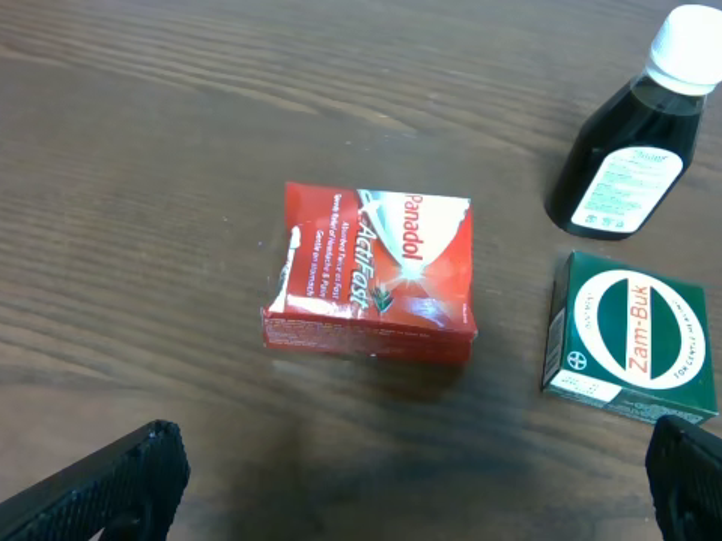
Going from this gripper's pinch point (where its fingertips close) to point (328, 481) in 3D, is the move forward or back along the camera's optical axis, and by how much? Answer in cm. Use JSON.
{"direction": "forward", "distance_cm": 9.0}

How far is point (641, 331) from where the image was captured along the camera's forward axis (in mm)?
192

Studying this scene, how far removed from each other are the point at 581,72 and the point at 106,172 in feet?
1.02

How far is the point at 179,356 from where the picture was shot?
0.21 meters

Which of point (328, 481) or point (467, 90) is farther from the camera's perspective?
point (467, 90)

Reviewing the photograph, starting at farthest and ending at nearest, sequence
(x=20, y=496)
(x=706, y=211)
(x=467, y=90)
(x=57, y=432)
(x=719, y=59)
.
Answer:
(x=467, y=90), (x=706, y=211), (x=57, y=432), (x=719, y=59), (x=20, y=496)

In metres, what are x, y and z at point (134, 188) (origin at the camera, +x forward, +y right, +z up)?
(0.263, -0.116, 0.042)

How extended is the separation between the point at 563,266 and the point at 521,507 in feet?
0.35

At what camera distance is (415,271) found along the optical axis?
7.88 inches

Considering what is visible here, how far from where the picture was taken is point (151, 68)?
319 mm

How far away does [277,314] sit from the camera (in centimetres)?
19.0

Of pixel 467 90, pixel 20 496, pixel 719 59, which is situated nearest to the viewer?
pixel 20 496

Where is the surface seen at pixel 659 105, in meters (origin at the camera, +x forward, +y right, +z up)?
(0.186, 0.120, 0.067)

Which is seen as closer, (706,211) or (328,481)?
(328,481)

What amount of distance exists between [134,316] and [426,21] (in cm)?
29.0

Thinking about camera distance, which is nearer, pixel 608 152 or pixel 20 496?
pixel 20 496

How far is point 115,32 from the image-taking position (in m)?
0.34

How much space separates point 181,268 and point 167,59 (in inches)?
6.52

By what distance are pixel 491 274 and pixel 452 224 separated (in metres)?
0.04

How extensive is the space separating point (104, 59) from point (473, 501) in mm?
332

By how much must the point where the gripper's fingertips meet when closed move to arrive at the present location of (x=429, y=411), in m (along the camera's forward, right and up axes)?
(0.105, 0.021, -0.024)

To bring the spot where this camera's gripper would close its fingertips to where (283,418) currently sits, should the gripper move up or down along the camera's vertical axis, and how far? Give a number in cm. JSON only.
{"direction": "down", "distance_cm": 2.5}

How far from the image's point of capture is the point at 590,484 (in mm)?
183

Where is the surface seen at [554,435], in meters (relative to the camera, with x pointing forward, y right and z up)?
(0.194, 0.080, -0.068)

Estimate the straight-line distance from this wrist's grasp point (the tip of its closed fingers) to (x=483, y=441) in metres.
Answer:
0.11

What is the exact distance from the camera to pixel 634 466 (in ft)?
0.61

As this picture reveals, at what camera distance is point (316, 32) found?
0.35m
